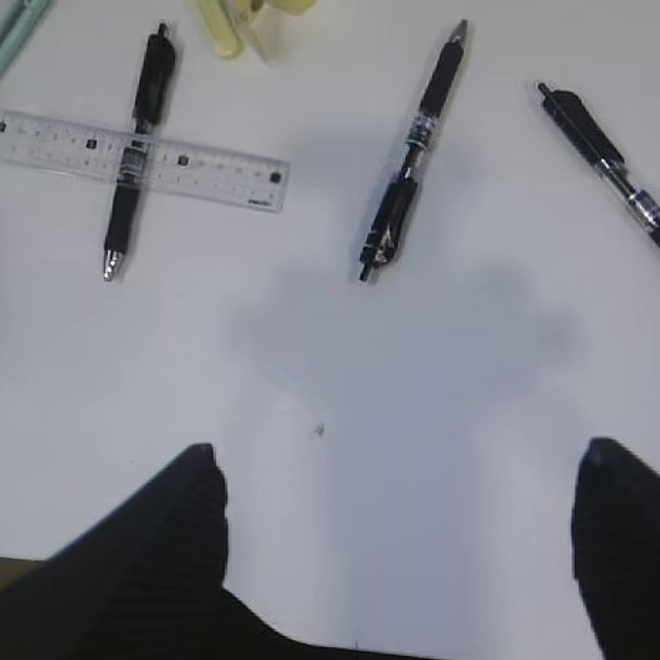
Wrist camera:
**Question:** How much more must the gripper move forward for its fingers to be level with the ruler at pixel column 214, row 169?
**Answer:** About 27.6 centimetres along the axis.

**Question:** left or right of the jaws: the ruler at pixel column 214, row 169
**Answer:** Left, that's it.

